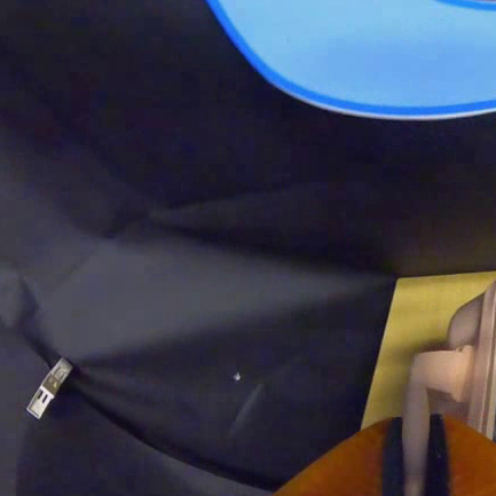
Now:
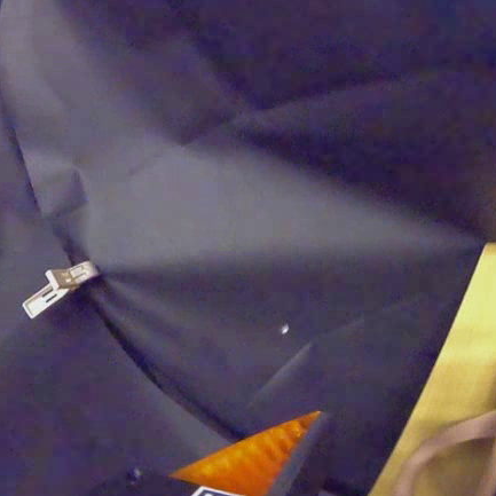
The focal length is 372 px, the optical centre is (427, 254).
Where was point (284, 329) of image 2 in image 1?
[237, 376]
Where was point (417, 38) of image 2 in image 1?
[300, 149]
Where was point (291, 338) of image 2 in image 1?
[244, 382]
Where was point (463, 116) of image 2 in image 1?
[354, 203]
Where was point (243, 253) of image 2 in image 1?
[188, 324]
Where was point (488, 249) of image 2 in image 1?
[400, 283]
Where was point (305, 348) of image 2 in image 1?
[258, 388]
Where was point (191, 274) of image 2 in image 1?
[150, 350]
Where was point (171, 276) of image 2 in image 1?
[134, 355]
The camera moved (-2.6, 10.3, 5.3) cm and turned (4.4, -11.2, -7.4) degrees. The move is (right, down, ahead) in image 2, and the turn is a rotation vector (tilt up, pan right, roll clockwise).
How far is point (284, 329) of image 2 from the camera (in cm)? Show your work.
In image 1: (237, 376)
Lens distortion: too large to triangulate
Depth ≈ 45.7 cm
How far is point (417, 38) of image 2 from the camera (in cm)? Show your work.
In image 1: (300, 149)
Lens distortion: too large to triangulate
Depth ≈ 23.2 cm
